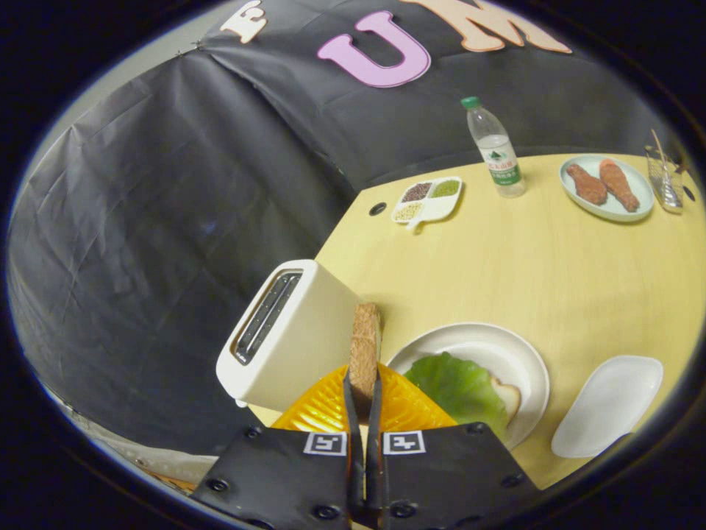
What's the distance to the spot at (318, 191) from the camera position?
Somewhere near 86.9 cm.
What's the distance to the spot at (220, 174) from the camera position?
Somewhere near 68.6 cm.
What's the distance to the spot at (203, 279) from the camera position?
Somewhere near 68.8 cm.
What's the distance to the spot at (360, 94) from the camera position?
Somewhere near 54.0 cm.
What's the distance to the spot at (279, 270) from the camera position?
Somewhere near 31.7 cm.
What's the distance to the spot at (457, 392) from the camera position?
Somewhere near 19.7 cm.
